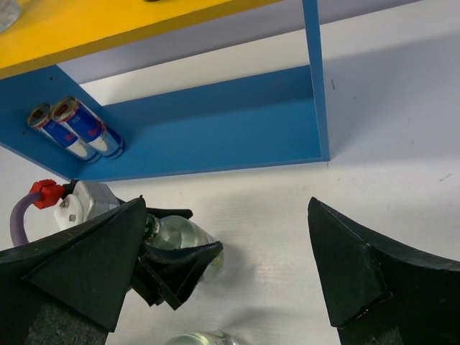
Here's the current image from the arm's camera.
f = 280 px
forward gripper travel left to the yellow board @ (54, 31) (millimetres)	228
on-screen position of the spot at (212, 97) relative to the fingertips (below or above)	above
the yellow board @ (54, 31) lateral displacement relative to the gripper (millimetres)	194 to the left
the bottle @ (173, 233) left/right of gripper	left
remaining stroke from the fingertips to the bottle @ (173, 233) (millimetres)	62
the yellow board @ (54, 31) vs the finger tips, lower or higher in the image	higher
